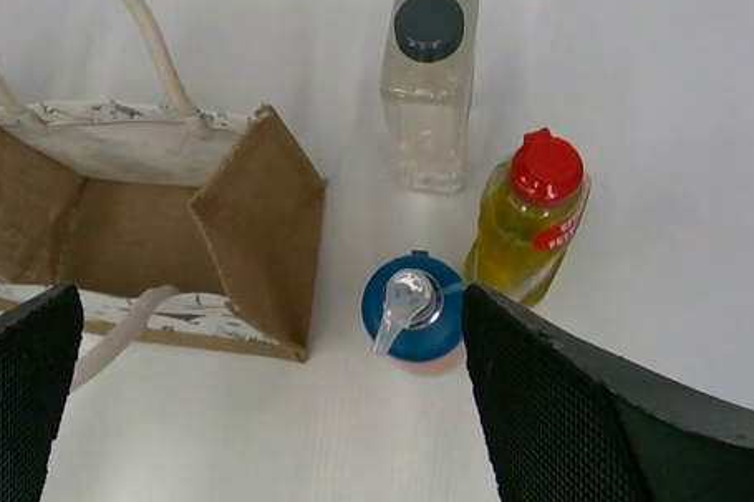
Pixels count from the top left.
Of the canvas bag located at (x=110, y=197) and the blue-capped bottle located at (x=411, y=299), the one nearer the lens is the blue-capped bottle.
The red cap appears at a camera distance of 27 cm.
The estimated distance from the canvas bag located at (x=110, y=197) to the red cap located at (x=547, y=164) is 38 cm.
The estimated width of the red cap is 3 cm.
